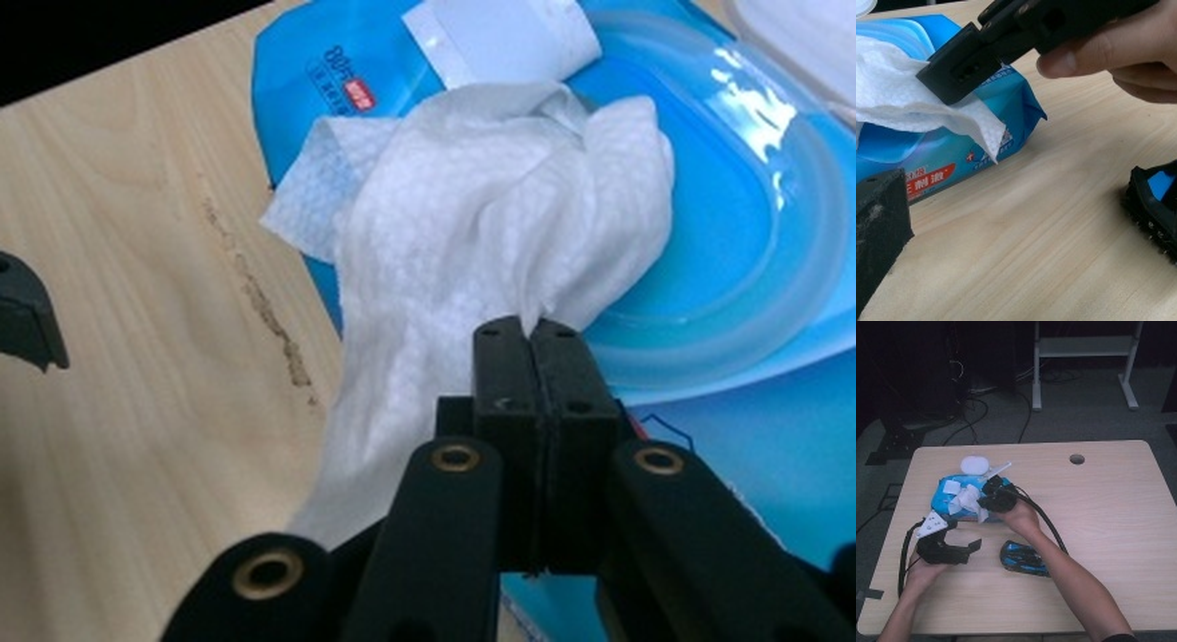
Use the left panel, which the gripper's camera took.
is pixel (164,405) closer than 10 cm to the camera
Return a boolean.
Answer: false
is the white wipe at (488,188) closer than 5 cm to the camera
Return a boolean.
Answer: false
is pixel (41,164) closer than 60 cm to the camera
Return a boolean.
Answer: true
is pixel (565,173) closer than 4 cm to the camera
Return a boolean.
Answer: false
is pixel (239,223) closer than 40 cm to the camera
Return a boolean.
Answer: true
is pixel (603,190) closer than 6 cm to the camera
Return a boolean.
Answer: false
